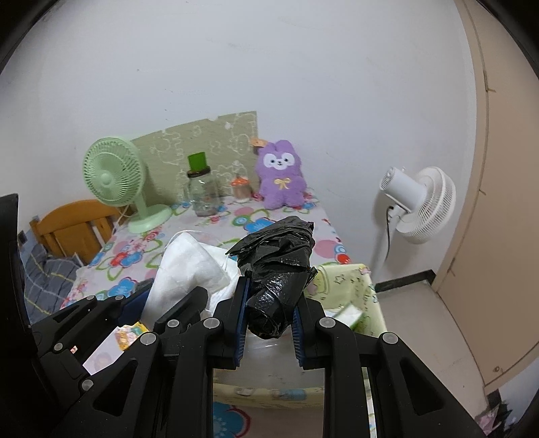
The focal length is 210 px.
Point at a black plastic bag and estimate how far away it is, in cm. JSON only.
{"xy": [274, 256], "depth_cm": 10.8}
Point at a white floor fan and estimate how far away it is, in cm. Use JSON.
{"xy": [425, 198], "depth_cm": 53.7}
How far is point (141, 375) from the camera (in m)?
0.045
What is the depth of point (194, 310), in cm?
12.0
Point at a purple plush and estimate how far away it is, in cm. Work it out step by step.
Position in the image: (283, 184)
Edge pixels: (260, 178), (300, 171)
Apparent size = sqrt((300 - 260)^2 + (178 - 171)^2) = 41 px
True size ≈ 12.3 cm
Depth = focal length * true size / apparent size = 210 * 12.3 / 41 = 63.0 cm
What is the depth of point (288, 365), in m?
0.228
